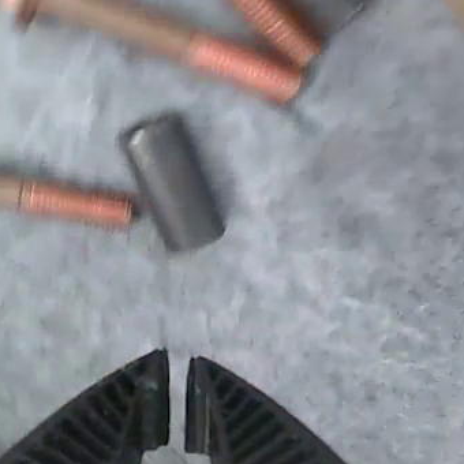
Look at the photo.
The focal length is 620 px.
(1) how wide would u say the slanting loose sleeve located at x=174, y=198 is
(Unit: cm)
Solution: It measures about 1.9 centimetres.
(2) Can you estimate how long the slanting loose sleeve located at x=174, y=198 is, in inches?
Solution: 1.5 inches end to end.
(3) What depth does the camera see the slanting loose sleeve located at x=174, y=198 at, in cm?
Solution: I'd say 16.3 centimetres.
